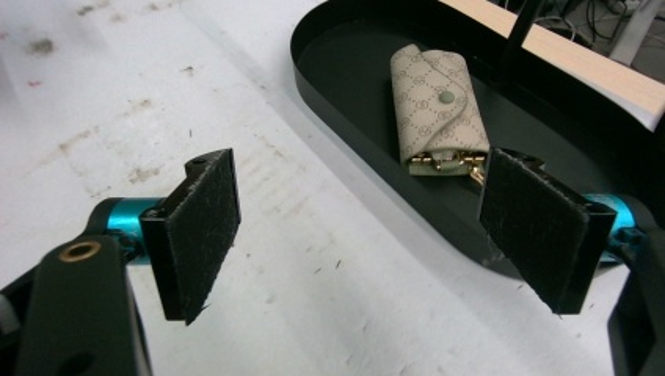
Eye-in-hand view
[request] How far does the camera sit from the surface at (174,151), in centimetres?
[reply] 25.6cm
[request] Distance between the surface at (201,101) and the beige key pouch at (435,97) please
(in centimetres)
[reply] 18.7cm
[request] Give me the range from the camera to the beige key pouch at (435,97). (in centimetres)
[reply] 23.8cm
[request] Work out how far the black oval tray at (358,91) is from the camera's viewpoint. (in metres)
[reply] 0.286m
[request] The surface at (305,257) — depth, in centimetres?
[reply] 21.2cm
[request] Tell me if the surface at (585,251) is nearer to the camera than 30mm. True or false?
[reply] False
